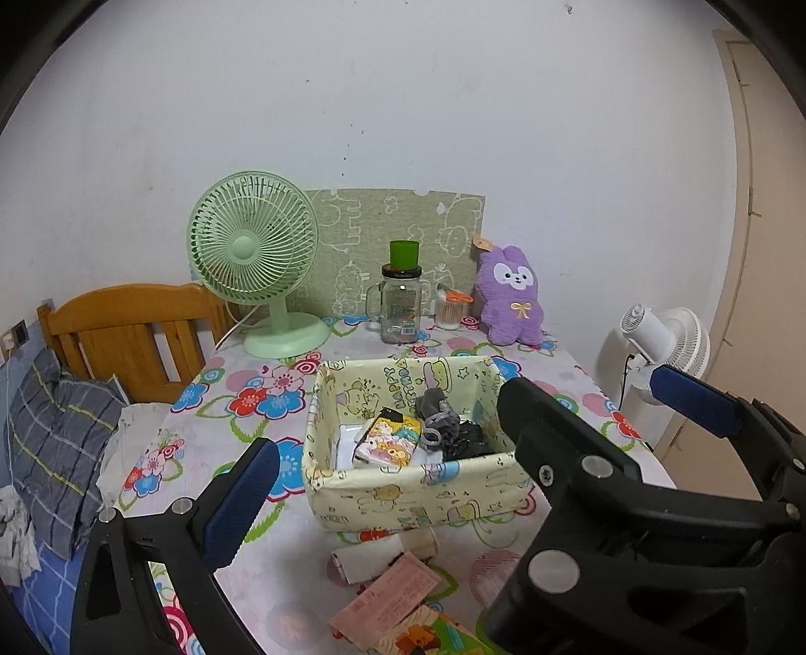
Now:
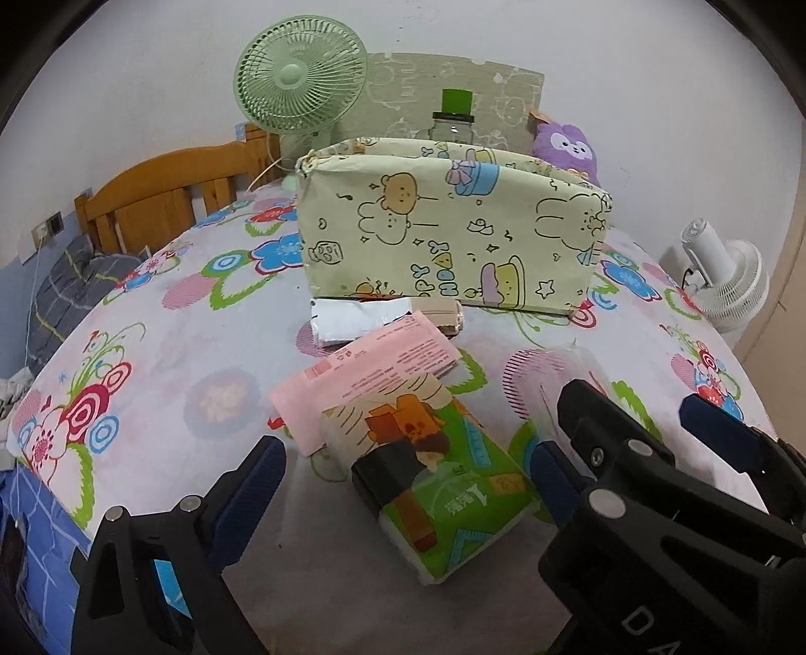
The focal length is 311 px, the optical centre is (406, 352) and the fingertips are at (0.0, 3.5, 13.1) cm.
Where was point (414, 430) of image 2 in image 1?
[421, 641]
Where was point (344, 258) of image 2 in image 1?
[349, 522]
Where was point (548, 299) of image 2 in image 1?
[496, 510]
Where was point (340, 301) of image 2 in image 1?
[352, 547]
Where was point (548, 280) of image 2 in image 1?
[496, 502]
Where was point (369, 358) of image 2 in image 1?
[386, 595]
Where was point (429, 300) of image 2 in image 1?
[412, 534]
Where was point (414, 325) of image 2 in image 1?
[408, 564]
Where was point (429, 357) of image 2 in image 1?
[422, 586]
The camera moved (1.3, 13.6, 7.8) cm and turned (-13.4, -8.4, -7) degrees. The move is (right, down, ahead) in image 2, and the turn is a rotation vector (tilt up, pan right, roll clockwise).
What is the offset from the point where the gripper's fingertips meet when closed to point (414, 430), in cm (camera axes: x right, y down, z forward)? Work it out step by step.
Same point in image 1: (421, 641)
Lens distortion: too large to triangulate
Estimated depth ≈ 11.1 cm
Right of the camera = (x - centre x) × depth / focal length = (414 - 406) × 11.1 / 311 = 0.3 cm
Down from the camera = (y - centre y) × depth / focal length = (430 - 352) × 11.1 / 311 = 2.8 cm
Offset = (right, down, depth) - fingertips = (0.3, 2.8, 11.1) - (0.0, 3.5, 13.1) = (0.3, -0.7, -2.0) cm
Would closing now pinch that exact spot? maybe
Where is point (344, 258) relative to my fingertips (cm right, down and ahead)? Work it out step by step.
Same point in image 1: (349, 522)
Lens distortion: too large to triangulate
Estimated depth ≈ 18.1 cm
Right of the camera ≈ -3.8 cm
Down from the camera ≈ -5.7 cm
Offset = (right, down, depth) - fingertips = (-3.8, -5.7, 18.1) - (0.0, 3.5, 13.1) = (-3.8, -9.2, 5.0) cm
Would closing now pinch that exact spot? no
